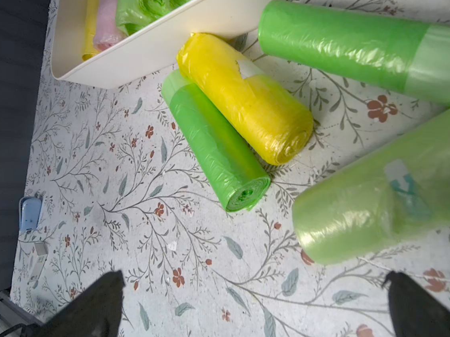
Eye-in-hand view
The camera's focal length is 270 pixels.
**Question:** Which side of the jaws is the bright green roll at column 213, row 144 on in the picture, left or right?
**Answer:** Left

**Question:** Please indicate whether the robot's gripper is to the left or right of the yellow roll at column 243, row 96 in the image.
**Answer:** Right

